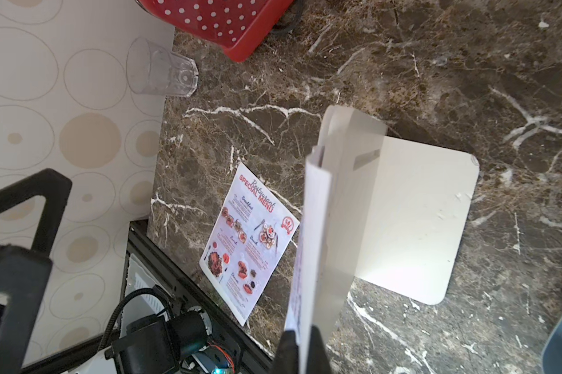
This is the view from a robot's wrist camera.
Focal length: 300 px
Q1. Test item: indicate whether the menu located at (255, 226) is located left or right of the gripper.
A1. The menu located at (255, 226) lies to the gripper's left.

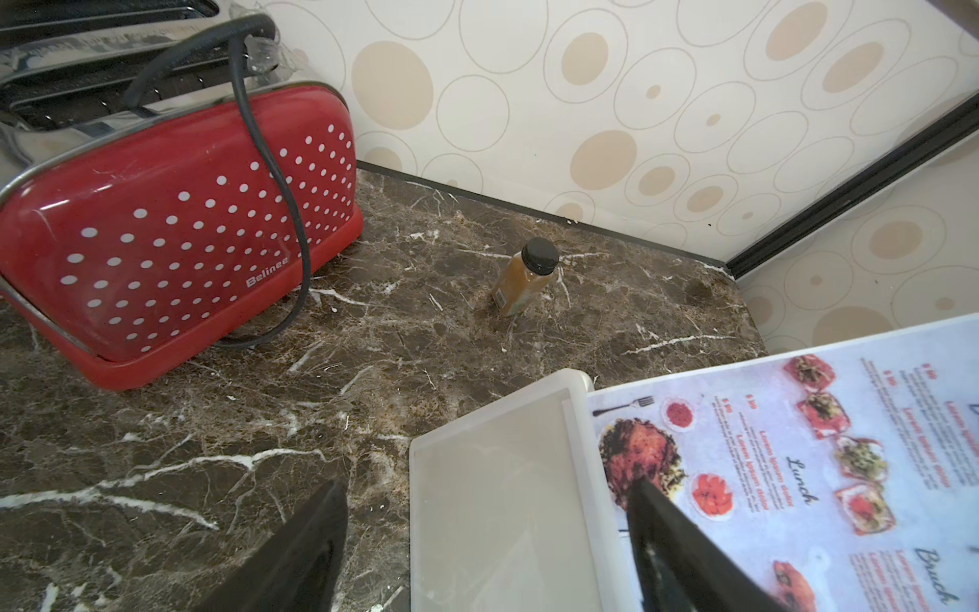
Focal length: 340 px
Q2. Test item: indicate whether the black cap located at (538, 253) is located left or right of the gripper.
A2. The black cap located at (538, 253) lies to the gripper's right.

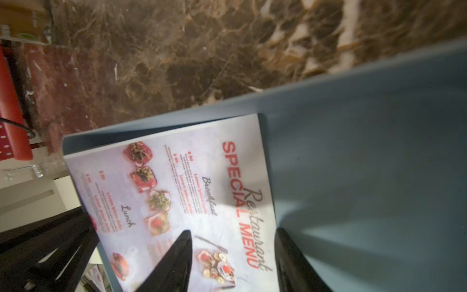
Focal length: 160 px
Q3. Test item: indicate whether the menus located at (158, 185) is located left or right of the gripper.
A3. The menus located at (158, 185) lies to the gripper's left.

